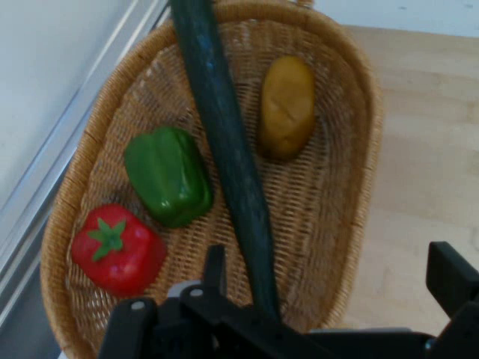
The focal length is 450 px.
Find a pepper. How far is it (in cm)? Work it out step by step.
Position in the image: (167, 172)
Opposite edges: (150, 134), (189, 223)
Apparent size = √((189 − 150)² + (223 − 134)²) = 97 px
True size ≈ 8.9 cm
Distance = focal length × true size / apparent size = 450 × 8.9 / 97 = 41.3 cm
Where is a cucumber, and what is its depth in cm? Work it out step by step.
Position in the image: (212, 85)
Opposite edges: (215, 162), (251, 153)
Apparent size = √((251 − 215)² + (162 − 153)²) = 37 px
True size ≈ 3.3 cm
Distance = focal length × true size / apparent size = 450 × 3.3 / 37 = 40.1 cm
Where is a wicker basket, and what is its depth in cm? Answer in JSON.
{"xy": [318, 192], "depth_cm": 41.0}
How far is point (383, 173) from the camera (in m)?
0.42
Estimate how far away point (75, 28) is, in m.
0.56
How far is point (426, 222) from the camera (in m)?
0.40
